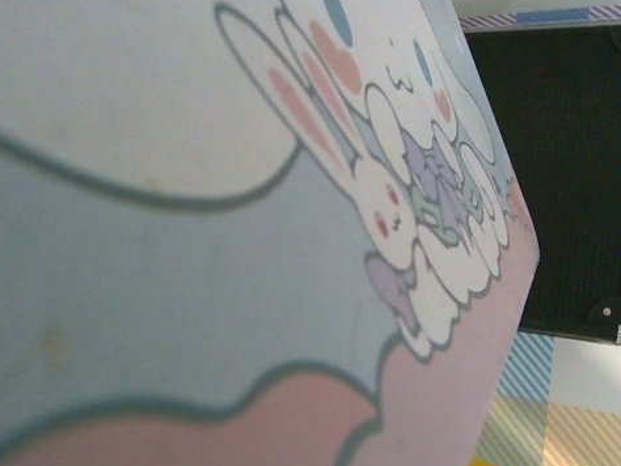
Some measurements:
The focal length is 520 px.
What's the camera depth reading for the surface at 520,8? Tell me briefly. About 67.6 cm.
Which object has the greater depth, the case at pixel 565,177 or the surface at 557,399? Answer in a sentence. It's the surface at 557,399.
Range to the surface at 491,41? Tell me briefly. 52.4 cm, roughly.
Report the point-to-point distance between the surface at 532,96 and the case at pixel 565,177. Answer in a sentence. That's roughly 8.8 cm.
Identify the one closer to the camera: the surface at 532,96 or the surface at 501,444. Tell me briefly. the surface at 532,96
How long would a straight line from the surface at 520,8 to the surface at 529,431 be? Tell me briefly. Best guess: 53.3 cm.
